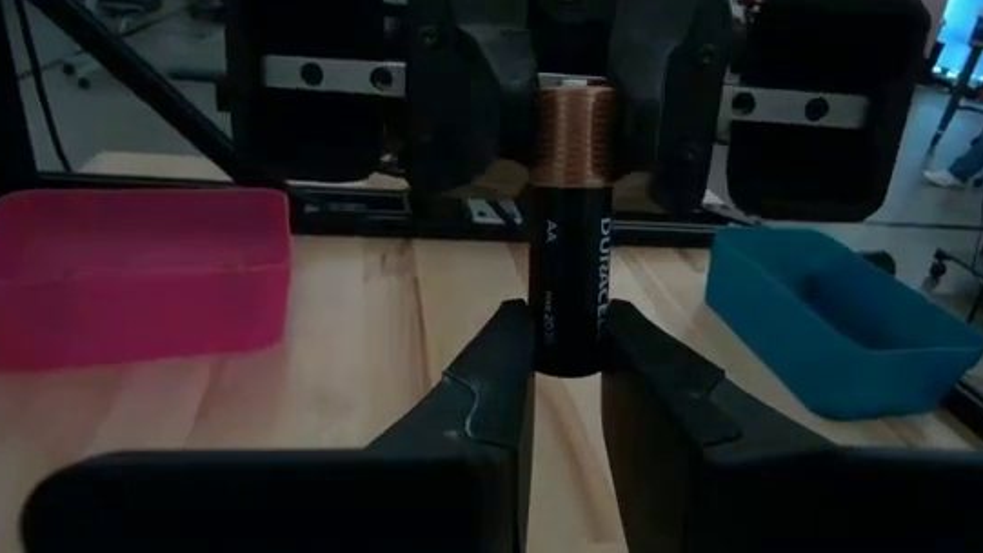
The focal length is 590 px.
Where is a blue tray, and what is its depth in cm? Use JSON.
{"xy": [869, 351], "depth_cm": 37.6}
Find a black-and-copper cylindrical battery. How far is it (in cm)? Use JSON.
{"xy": [569, 255], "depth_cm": 9.8}
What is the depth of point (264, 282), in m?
0.369
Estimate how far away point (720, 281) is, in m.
0.510
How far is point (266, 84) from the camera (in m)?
0.162
